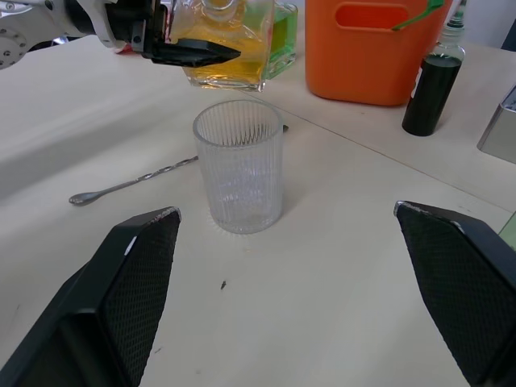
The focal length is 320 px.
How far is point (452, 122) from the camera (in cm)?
39.5
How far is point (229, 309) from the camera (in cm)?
23.0
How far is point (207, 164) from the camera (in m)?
0.244
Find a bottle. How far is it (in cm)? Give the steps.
Pixel: (441, 64)
Edge pixels: (423, 61), (457, 74)
Apparent size = √((457 − 423)² + (74 − 61)²) = 36 px
Actual size ≈ 3.8 cm
Depth = focal length × actual size / apparent size = 320 × 3.8 / 36 = 33.8 cm
